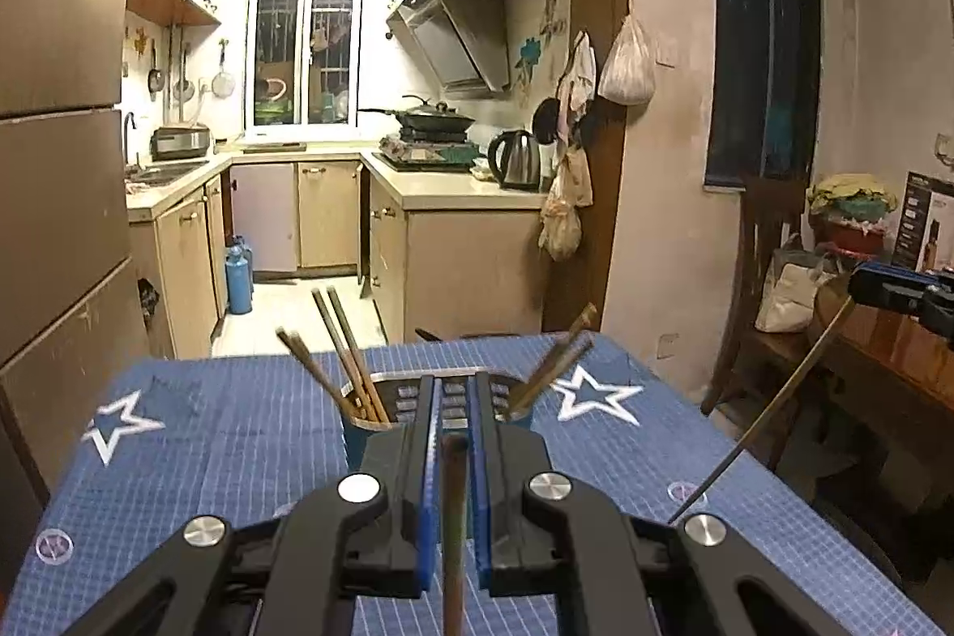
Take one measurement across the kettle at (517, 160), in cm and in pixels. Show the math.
Real size ≈ 18.6 cm
Opposite edges: (487, 160), (539, 160)
Apparent size = 539 - 487 = 52 px
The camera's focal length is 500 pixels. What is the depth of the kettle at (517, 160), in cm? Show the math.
Distance from the camera = focal length * real size / apparent size = 500 * 18.6 / 52 = 178.8 cm
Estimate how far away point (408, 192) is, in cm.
160.1
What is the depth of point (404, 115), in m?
2.106
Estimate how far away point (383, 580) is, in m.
0.066
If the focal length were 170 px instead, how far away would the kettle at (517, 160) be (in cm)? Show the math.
Distance from the camera = focal length * real size / apparent size = 170 * 18.6 / 52 = 60.8 cm
